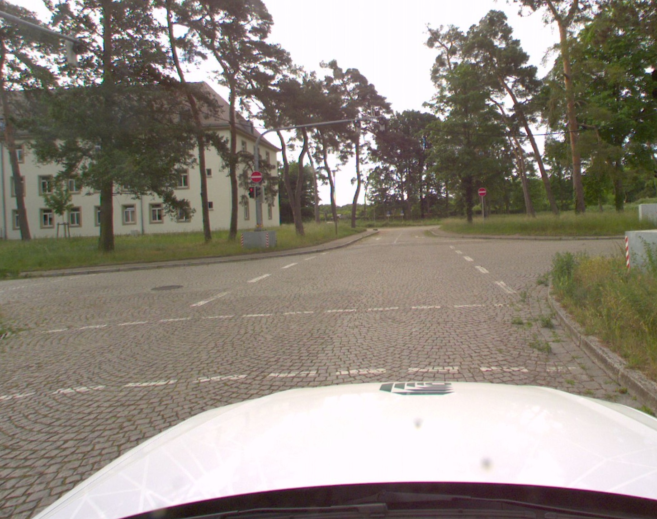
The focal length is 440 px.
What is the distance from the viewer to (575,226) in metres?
23.5

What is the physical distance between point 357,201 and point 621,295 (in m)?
49.7

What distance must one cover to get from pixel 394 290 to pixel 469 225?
1051 inches

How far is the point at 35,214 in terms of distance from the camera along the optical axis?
53323 mm

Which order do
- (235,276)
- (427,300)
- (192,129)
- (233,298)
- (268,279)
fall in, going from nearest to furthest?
(427,300), (233,298), (268,279), (235,276), (192,129)

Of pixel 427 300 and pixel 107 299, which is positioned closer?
pixel 427 300

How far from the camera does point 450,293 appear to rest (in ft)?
27.2

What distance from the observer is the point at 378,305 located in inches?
298

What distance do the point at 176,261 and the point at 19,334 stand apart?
12.5 metres

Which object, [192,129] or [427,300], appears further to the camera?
[192,129]

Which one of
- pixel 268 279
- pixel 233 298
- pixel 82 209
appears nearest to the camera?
pixel 233 298

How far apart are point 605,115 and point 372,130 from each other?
30750mm

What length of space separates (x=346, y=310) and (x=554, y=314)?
10.7ft

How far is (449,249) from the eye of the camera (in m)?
18.6

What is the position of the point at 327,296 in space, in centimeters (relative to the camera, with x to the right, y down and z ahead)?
(6, 70, 890)

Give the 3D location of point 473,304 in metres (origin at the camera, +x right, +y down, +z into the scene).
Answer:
(2.46, 0.75, 7.14)

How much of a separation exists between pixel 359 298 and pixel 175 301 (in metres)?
4.05

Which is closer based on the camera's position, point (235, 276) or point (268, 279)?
point (268, 279)

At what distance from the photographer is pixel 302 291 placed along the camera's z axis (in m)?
9.84

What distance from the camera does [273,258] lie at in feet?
66.3

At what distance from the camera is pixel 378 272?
39.8 feet

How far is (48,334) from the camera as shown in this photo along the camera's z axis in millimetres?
8341

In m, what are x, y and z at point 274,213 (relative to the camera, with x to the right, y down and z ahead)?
(-6.96, -6.51, 62.98)
